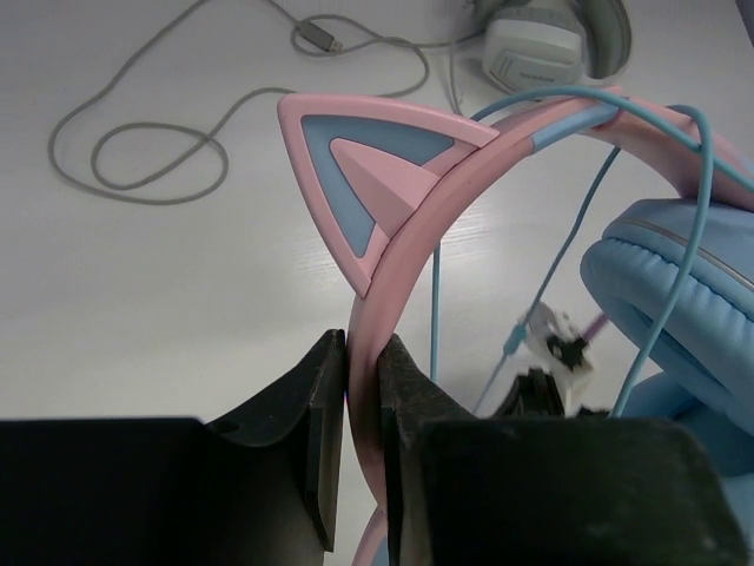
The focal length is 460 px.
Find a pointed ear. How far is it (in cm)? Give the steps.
Pixel: (370, 156)
Endpoints: (287, 95), (418, 204)
Size in the image = sqrt((418 - 287)**2 + (204 - 95)**2) = 170 px
Physical size ~ 4.0 cm
Distance = focal length * physical size / size in the image = 460 * 4.0 / 170 = 10.8 cm
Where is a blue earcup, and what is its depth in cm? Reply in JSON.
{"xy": [705, 344], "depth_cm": 12.0}
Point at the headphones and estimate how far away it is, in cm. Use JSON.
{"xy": [540, 41], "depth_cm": 46.7}
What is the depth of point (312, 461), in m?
0.080
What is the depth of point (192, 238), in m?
0.457
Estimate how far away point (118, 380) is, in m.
0.422
